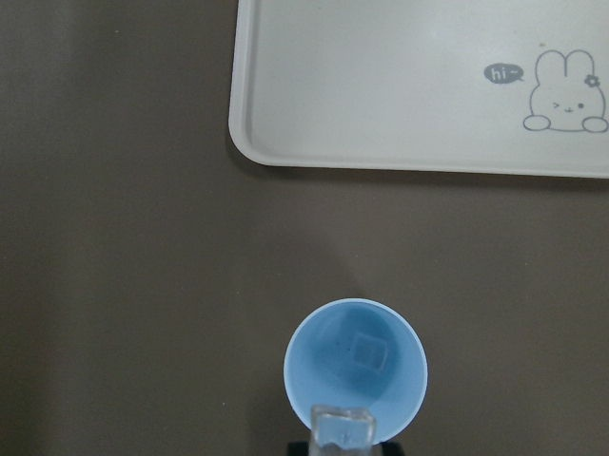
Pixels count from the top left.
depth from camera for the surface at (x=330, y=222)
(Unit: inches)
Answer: 12.9in
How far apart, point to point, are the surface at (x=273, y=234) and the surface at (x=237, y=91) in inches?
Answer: 4.5in
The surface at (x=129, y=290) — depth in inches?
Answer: 13.2in
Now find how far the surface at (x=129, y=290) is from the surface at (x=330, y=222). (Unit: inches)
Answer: 6.3in
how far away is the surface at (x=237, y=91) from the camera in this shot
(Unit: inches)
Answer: 13.4in
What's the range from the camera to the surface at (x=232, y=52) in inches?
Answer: 13.8in
